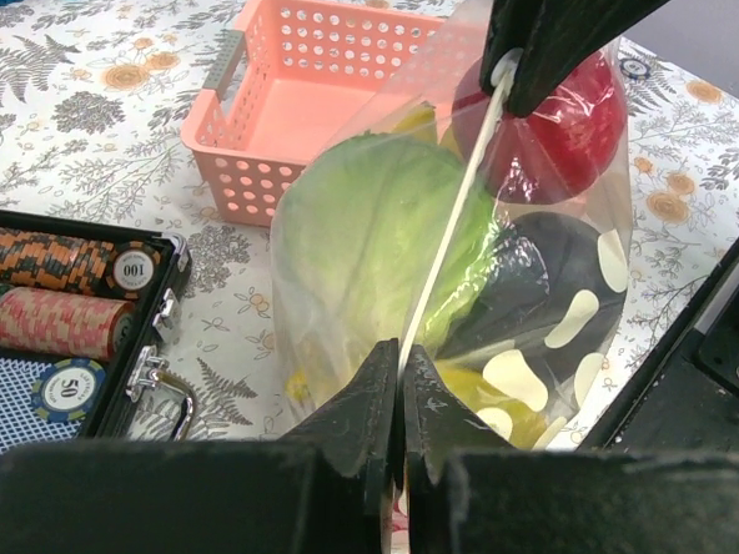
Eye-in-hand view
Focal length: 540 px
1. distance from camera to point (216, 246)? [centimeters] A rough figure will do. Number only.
42
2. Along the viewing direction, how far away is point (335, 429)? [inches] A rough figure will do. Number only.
3
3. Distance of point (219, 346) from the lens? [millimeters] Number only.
371
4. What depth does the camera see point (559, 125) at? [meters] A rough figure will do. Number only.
0.20
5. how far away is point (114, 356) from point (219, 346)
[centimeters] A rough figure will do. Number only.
7
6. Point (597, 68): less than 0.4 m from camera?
yep
